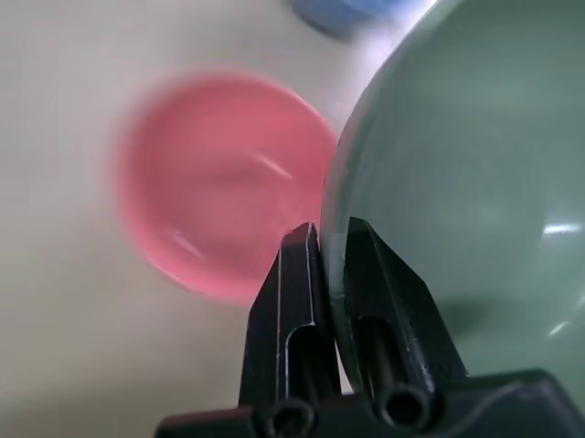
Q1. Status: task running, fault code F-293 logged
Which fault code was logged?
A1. Fault code F-293

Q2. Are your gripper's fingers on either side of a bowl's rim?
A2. Yes, the rim runs between your two fingers.

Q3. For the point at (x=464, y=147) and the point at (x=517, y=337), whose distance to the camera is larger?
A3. The point at (x=517, y=337).

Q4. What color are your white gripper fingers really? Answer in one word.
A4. Black

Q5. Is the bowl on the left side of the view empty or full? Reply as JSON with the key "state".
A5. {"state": "empty"}

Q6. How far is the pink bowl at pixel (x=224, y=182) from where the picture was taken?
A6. ~22.1 cm.

